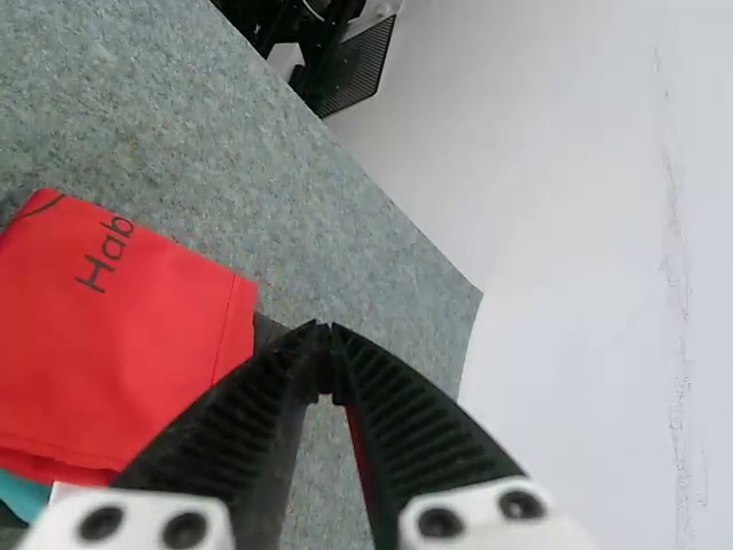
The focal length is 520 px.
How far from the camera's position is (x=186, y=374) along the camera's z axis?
0.930 feet

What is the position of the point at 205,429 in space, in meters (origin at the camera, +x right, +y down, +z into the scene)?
(-0.028, 0.029, 0.095)

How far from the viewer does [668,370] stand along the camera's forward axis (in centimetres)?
48.6

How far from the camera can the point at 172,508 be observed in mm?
74

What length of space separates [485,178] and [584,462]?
0.418 metres

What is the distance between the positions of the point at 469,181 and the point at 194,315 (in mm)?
567

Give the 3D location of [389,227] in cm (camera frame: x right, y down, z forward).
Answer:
(3.2, -4.4, 56.0)

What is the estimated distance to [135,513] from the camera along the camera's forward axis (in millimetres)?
72

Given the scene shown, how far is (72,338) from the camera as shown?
0.257 meters

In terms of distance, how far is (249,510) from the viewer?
8.1cm

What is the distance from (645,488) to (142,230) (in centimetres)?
45.5

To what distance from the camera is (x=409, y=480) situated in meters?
0.085

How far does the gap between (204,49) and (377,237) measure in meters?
0.237

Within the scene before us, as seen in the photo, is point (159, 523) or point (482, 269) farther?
point (482, 269)

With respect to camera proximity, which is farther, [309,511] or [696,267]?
[696,267]

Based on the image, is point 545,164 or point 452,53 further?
point 452,53

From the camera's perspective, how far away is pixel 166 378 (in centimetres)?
27.6

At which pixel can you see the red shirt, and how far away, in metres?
(115, 332), 0.273 metres
